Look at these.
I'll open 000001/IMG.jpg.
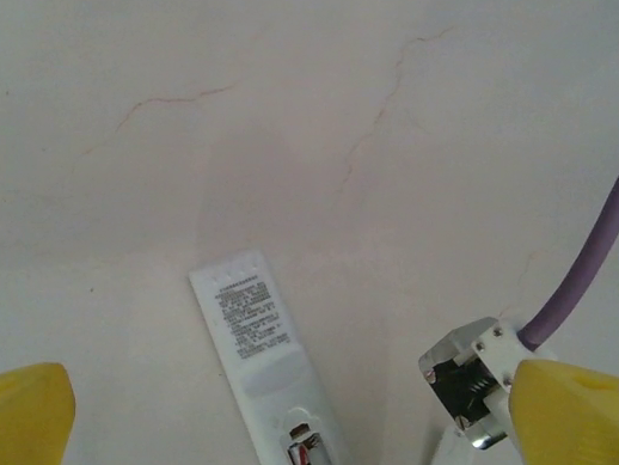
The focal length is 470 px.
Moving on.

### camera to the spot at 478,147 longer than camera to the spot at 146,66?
yes

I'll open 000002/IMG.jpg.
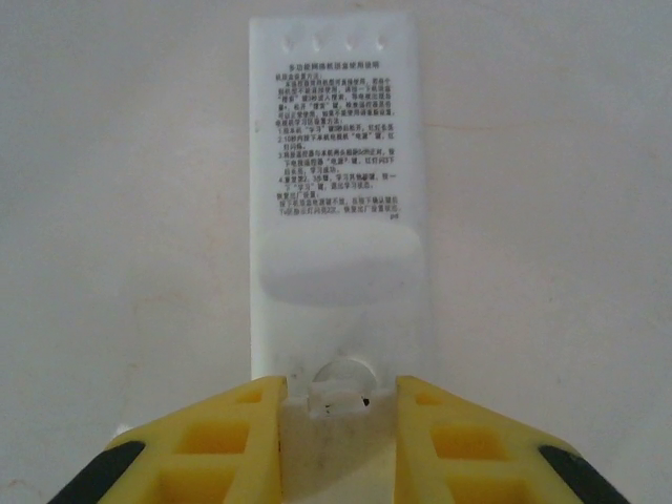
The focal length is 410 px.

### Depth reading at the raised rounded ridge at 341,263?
10 centimeters

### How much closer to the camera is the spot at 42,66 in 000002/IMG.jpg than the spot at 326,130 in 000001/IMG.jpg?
23 centimeters

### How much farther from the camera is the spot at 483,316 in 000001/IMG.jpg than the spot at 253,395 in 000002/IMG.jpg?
27 centimeters

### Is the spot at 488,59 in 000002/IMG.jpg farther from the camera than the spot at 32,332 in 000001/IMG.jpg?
no

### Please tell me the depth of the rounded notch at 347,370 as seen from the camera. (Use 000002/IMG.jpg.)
10 centimeters

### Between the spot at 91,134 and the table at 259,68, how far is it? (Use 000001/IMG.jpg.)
13 centimeters

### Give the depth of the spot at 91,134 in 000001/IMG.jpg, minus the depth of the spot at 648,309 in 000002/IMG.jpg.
17 centimeters

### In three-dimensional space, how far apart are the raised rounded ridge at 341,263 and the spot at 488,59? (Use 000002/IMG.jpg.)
9 centimeters

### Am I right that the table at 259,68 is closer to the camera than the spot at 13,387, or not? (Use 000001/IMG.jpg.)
no

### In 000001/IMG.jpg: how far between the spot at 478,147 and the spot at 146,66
27 centimeters

